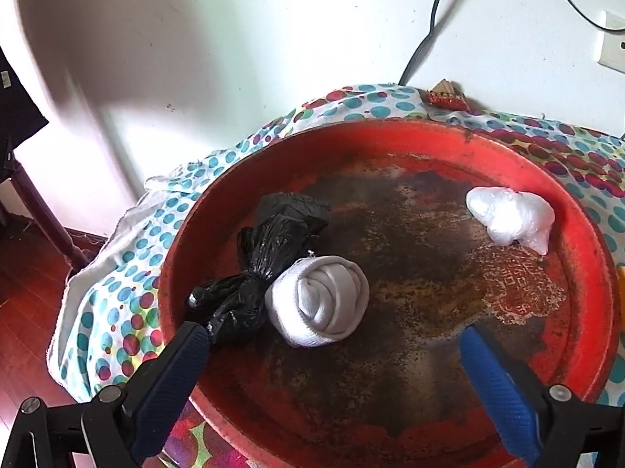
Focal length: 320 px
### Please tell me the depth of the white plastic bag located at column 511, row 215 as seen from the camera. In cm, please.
About 21.2 cm.

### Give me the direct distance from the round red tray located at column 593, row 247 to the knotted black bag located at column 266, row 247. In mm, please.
About 237 mm.

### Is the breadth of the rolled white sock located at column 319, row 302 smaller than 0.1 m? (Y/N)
Y.

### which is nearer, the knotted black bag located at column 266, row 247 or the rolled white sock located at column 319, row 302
The rolled white sock.

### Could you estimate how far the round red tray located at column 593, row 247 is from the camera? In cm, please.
About 18.4 cm.

